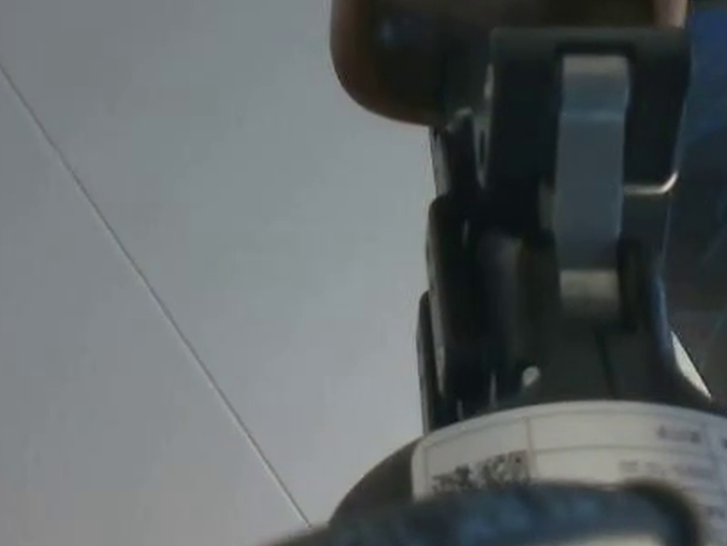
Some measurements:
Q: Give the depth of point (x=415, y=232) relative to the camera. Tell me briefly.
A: Estimated at 120.5 cm.
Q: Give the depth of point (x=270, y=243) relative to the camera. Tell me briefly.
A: Estimated at 115.9 cm.
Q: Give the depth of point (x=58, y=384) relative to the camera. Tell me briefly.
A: Estimated at 110.8 cm.
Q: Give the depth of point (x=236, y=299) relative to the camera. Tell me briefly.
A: Estimated at 115.4 cm.
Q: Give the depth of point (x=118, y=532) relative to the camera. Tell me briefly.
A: Estimated at 113.2 cm.
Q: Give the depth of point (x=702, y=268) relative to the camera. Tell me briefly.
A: Estimated at 218.7 cm.
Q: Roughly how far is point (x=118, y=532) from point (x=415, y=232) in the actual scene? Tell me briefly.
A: Approximately 44.4 cm.
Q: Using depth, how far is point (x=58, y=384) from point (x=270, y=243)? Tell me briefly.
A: Straight line: 25.9 cm.
